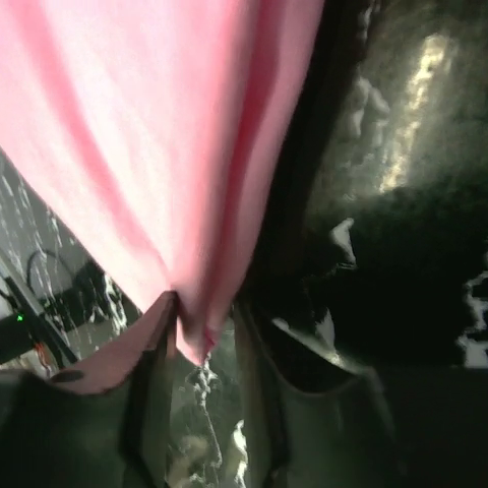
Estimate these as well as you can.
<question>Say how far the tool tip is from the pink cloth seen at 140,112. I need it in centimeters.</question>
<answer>7.0</answer>
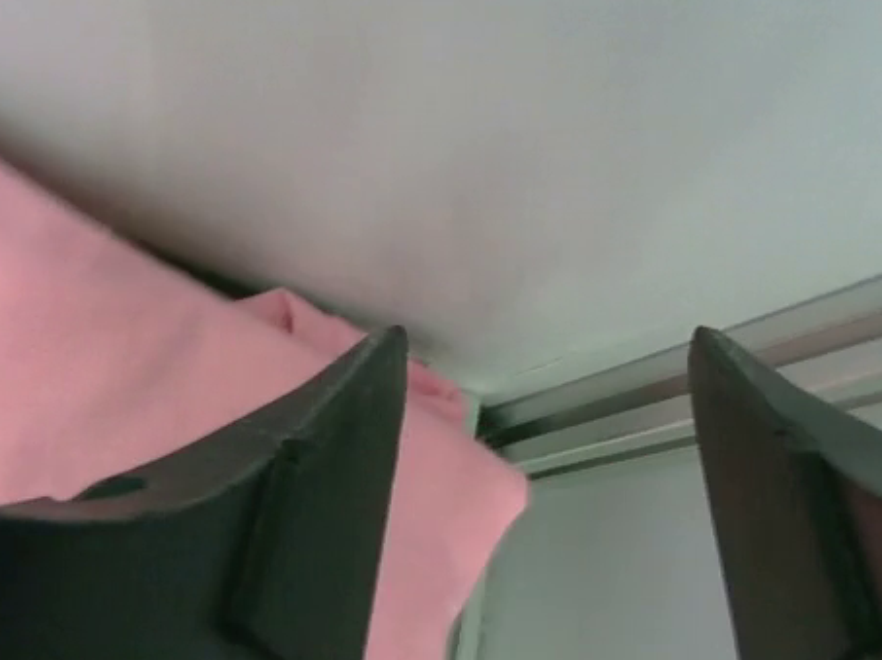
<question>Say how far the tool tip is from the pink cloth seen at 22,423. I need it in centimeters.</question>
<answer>14.7</answer>
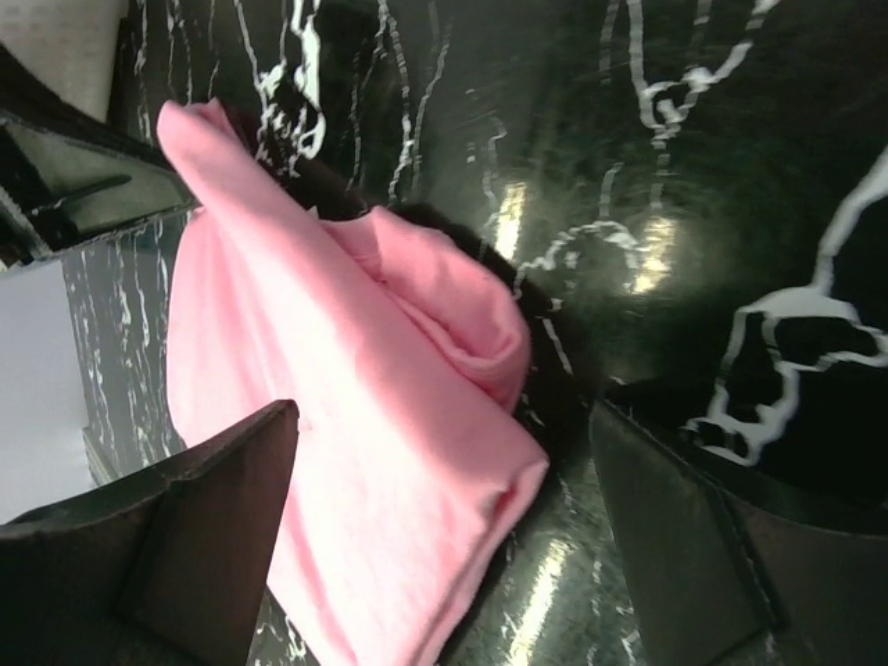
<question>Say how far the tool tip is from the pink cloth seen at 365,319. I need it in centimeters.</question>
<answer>4.1</answer>
